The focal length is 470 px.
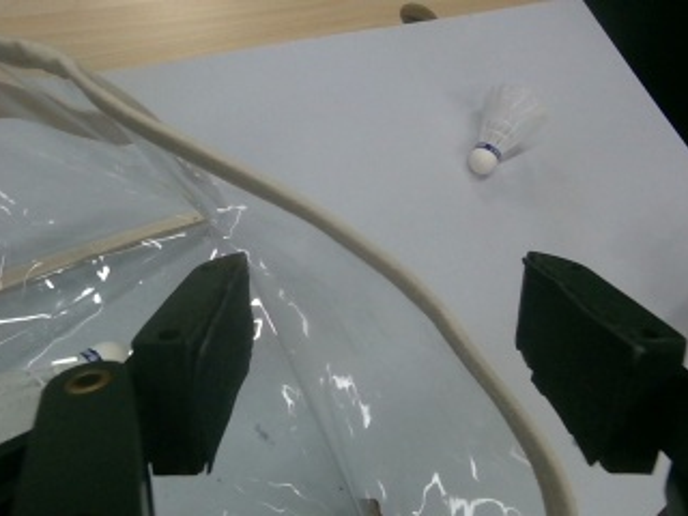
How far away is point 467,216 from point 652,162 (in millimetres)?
279

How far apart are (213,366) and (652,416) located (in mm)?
69

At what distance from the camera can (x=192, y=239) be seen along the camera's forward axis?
328 mm

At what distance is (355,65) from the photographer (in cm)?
44.0

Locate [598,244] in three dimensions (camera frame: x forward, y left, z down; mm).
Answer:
(461, -252, -14)

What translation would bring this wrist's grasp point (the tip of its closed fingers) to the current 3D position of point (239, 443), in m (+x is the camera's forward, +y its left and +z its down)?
(0.181, 0.075, 0.110)

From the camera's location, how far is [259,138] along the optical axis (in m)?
0.378

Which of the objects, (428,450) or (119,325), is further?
(428,450)

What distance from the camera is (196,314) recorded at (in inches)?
2.93

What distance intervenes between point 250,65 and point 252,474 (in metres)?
0.321

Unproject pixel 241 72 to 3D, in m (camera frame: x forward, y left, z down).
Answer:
(0.394, 0.087, -0.158)

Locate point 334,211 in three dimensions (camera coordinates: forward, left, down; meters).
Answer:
(0.377, 0.008, -0.037)

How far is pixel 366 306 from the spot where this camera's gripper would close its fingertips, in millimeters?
244

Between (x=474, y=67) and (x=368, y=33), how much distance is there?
120 millimetres

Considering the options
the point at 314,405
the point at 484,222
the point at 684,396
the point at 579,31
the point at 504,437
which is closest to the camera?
the point at 684,396

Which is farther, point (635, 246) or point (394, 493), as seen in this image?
point (635, 246)

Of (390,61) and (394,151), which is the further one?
(390,61)

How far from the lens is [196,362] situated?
0.223 feet

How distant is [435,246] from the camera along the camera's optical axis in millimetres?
397

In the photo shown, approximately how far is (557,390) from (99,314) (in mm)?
286

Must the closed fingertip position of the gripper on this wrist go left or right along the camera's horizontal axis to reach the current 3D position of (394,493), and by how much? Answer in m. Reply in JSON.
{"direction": "right", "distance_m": 0.025}

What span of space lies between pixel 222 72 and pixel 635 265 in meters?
0.434

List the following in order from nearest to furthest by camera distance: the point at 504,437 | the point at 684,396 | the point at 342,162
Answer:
the point at 684,396 → the point at 504,437 → the point at 342,162

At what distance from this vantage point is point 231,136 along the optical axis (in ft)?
1.214

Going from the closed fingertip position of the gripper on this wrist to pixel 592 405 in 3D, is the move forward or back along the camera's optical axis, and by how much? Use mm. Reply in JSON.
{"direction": "back", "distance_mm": 35}

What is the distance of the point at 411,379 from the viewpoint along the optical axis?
0.347 m

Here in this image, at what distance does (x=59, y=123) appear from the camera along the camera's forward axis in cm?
19.2
